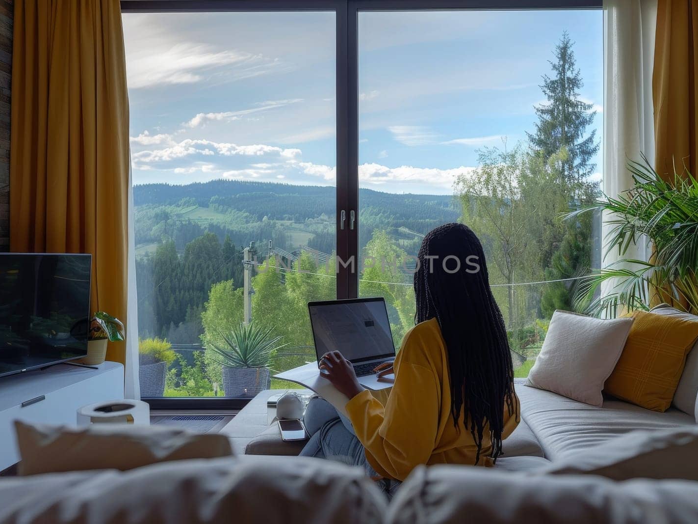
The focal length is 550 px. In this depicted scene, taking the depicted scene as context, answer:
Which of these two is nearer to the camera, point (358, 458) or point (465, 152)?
point (358, 458)

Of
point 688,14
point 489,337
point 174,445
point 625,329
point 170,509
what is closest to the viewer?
point 170,509

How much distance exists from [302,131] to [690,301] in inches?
100

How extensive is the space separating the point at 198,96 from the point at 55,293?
1.62 meters

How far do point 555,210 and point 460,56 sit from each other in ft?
3.96

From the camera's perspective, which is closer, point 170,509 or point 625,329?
point 170,509

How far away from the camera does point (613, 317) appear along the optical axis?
3230 millimetres

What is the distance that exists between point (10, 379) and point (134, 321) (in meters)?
0.80

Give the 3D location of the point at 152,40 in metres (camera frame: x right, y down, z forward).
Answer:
(-1.32, -1.49, 3.71)

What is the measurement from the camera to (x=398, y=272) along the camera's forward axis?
3.66 metres

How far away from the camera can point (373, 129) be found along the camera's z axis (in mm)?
3649

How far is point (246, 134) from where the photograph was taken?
3.74 meters

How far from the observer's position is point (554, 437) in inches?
78.8

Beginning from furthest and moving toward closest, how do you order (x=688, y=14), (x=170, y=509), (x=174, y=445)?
(x=688, y=14)
(x=174, y=445)
(x=170, y=509)

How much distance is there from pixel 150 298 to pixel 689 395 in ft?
10.3

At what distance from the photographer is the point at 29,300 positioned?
278cm

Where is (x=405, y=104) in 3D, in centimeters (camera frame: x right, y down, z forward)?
(38, -106, 365)

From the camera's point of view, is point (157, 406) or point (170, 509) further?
point (157, 406)

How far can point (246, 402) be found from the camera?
3.66 meters

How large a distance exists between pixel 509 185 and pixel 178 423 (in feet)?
8.50

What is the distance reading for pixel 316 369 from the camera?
7.76 feet

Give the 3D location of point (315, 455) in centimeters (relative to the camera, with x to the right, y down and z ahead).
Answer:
(-11, 63, 177)

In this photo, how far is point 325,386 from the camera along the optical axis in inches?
60.0
